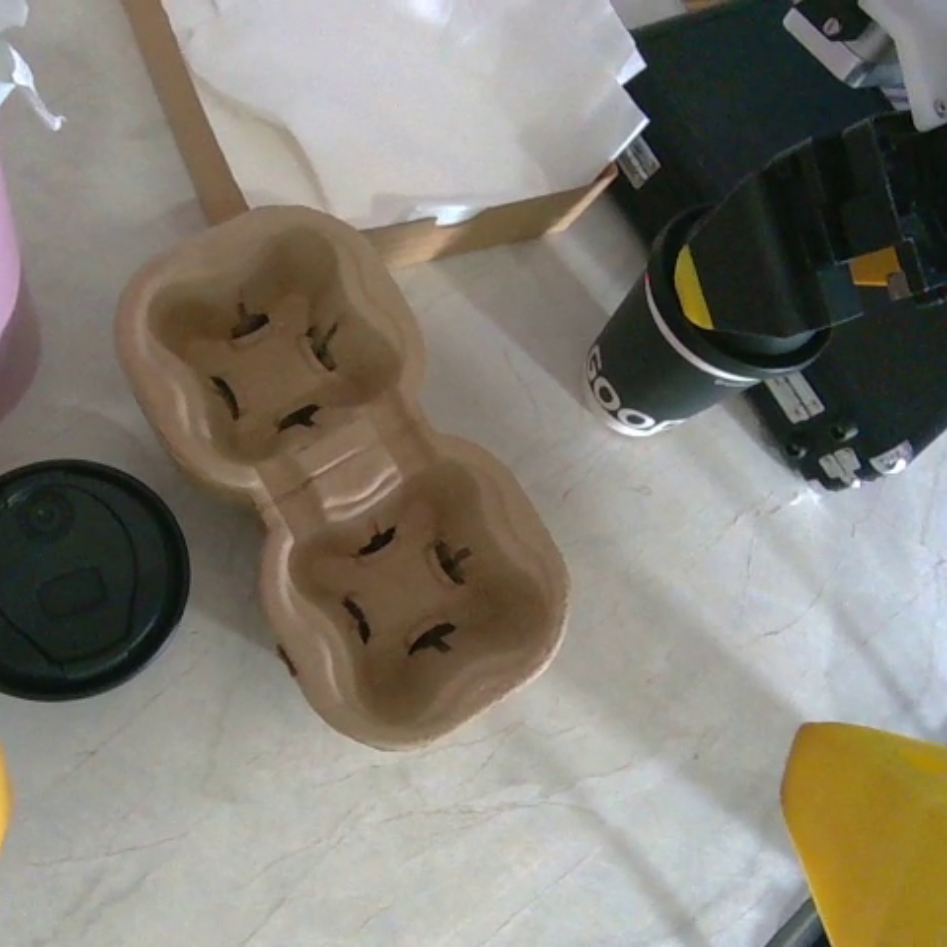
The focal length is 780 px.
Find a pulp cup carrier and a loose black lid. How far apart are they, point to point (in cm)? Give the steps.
Pulp cup carrier: pixel (342, 474), depth ~ 29.4 cm
Loose black lid: pixel (58, 579), depth ~ 26.9 cm
Difference across the image ~ 10.4 cm
Depth difference = 29.4 - 26.9 = 2.5 cm
Straight-line distance = sqrt(difference across the image**2 + depth difference**2) = sqrt(10.4**2 + 2.5**2) = 10.7 cm
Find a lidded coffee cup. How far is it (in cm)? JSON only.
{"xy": [646, 385], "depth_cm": 39.0}
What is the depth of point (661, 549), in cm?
43.3
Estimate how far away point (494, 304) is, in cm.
44.3
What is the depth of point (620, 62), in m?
0.410
